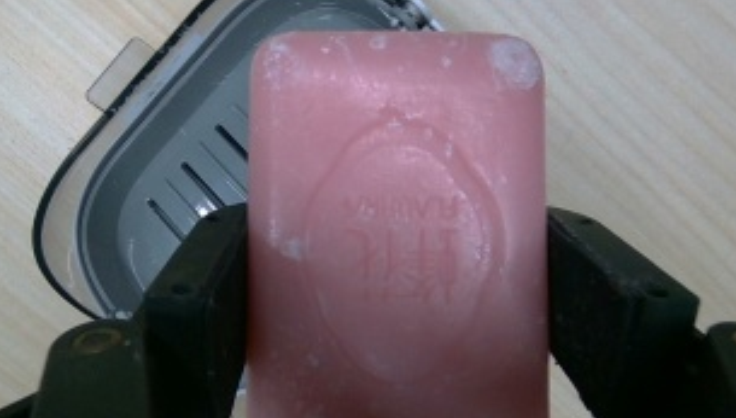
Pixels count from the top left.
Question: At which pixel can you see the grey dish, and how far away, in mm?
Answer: <150, 163>, 167 millimeters

